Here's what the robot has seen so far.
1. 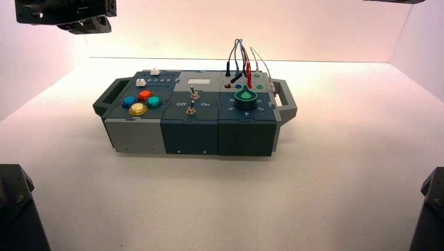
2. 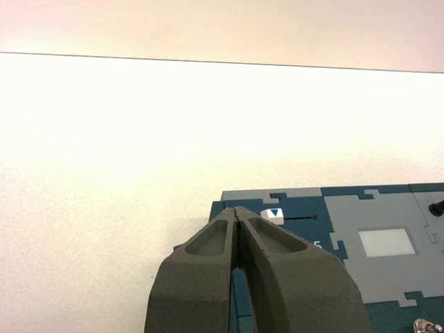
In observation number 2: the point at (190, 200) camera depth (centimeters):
38.1
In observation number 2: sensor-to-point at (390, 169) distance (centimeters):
44.5
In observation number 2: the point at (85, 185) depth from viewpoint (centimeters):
37.6
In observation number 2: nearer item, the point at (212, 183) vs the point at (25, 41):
point at (212, 183)
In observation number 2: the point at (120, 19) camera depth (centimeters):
45.1
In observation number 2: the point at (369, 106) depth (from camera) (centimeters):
51.5
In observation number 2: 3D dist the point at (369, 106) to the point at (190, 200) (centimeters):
35.2
